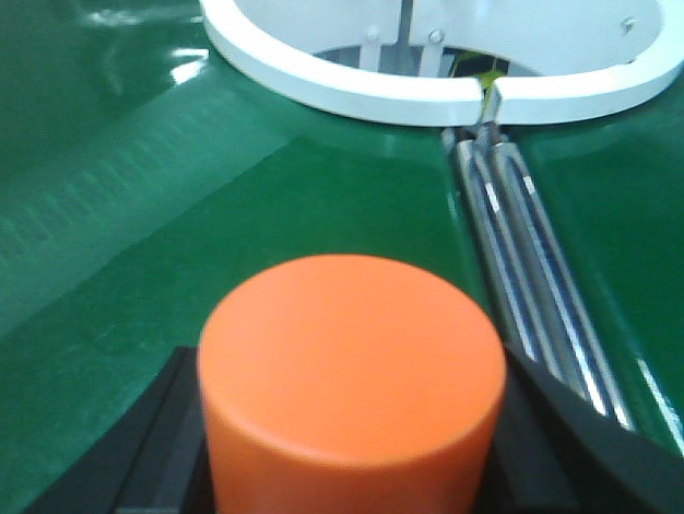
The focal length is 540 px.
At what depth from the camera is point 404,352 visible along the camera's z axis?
0.083 m

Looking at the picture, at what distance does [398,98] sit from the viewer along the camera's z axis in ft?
1.760

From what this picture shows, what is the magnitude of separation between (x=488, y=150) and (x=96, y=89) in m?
0.426

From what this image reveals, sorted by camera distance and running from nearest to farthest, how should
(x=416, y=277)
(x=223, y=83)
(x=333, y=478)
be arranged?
(x=333, y=478) < (x=416, y=277) < (x=223, y=83)

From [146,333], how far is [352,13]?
2.430ft

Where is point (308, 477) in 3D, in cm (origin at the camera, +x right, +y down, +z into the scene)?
(-0.4, 2.9, 7.2)

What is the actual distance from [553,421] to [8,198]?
51.3cm

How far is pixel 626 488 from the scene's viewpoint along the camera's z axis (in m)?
0.084

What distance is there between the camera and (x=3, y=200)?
0.481 metres

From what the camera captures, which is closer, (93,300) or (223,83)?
(93,300)

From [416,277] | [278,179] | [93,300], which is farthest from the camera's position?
[278,179]

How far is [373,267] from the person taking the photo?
9.9 cm

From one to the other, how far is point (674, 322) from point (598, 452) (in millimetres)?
392

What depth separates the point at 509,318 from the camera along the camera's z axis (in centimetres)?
41.8

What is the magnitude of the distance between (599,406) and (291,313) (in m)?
0.351

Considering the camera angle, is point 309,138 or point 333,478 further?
point 309,138

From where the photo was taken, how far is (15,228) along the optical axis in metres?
0.461

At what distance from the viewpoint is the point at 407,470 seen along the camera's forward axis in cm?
7.2

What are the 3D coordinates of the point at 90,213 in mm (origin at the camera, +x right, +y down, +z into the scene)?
(-219, -38, 474)

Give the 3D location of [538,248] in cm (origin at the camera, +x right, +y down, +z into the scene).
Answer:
(16.8, -0.7, 46.2)

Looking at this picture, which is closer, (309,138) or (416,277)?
(416,277)

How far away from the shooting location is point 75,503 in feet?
0.222
